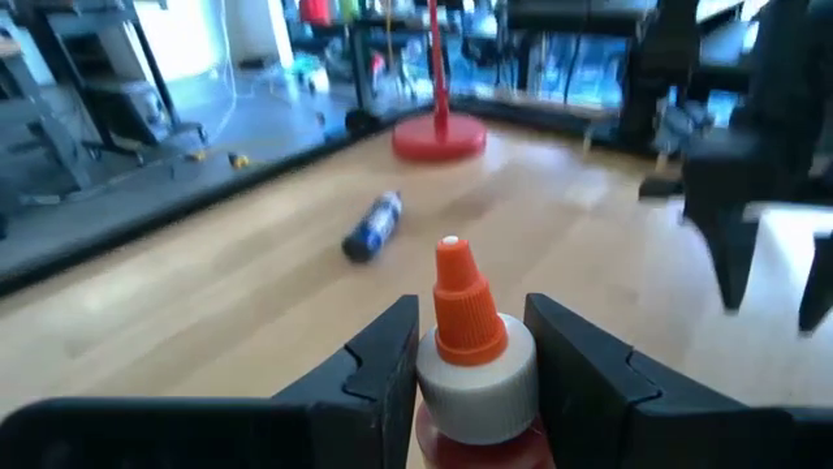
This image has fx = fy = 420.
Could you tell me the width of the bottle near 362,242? About 3 cm.
